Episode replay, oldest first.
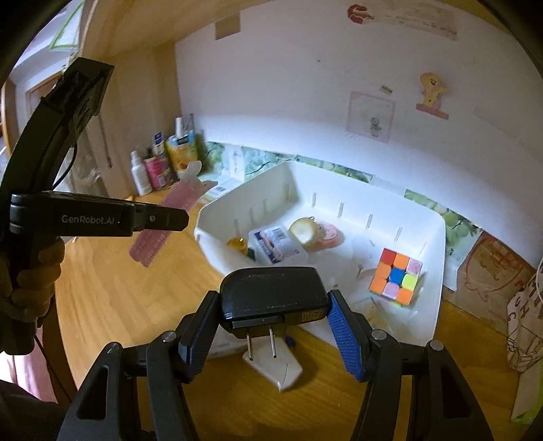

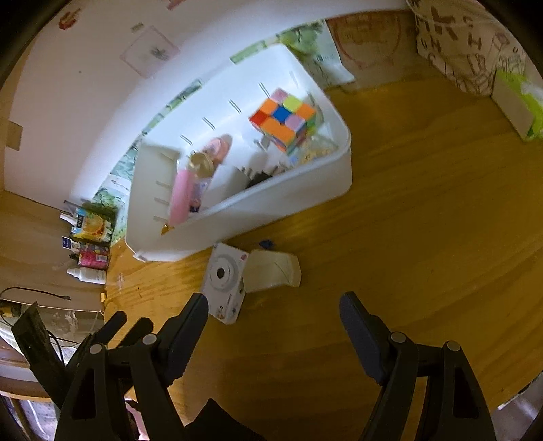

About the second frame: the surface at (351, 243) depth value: 201 mm
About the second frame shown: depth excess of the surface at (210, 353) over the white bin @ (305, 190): 68 mm
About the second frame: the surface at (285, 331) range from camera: 212 mm
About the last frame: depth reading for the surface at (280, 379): 201 mm
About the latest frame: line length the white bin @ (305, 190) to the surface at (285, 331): 147 mm
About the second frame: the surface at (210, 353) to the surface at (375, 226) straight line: 262 mm
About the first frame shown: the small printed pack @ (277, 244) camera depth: 294 mm
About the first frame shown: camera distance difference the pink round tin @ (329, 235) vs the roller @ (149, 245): 175 mm
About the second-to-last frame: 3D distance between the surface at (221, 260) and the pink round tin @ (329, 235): 175 mm
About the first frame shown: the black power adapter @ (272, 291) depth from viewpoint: 105 mm
